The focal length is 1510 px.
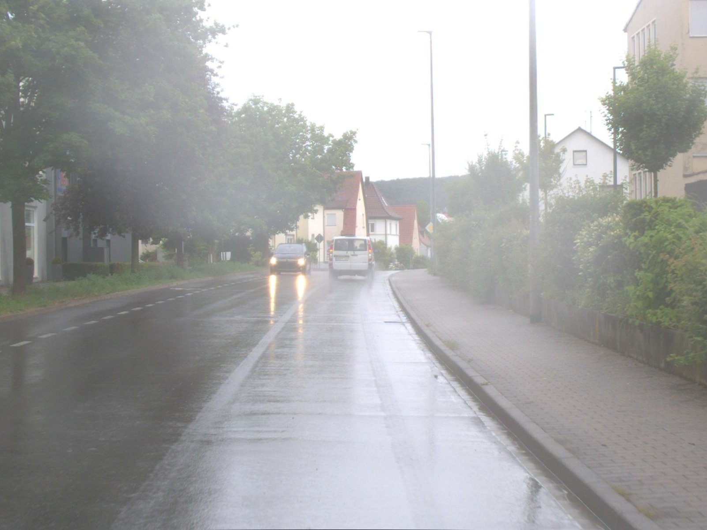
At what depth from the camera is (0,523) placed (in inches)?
317

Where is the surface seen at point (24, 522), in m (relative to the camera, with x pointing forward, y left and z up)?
(8.11, 1.77, -1.37)

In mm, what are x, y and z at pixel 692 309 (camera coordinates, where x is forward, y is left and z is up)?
(14844, -3313, -437)

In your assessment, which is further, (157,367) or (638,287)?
(157,367)

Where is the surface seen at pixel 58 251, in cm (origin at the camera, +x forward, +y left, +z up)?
(6312, 1232, 54)

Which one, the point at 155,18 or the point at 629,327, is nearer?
the point at 629,327

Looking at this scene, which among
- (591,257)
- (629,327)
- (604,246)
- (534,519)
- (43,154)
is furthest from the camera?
(43,154)

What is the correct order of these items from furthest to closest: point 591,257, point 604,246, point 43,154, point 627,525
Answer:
point 43,154 → point 591,257 → point 604,246 → point 627,525

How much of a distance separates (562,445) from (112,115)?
2416cm

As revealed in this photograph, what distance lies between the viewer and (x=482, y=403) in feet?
48.8

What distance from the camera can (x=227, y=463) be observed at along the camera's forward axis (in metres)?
10.4

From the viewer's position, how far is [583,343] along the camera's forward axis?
68.1 ft

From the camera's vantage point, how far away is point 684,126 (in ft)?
103

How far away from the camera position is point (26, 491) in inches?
362

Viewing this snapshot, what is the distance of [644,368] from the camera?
16690 millimetres

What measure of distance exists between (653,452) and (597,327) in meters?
10.6

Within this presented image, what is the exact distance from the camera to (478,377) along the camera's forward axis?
16468mm

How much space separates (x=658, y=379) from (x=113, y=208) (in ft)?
127

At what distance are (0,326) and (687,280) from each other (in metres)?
14.5

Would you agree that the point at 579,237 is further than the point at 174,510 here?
Yes

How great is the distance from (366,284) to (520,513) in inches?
2112

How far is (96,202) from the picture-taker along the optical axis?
2045 inches

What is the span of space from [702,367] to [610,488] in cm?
419
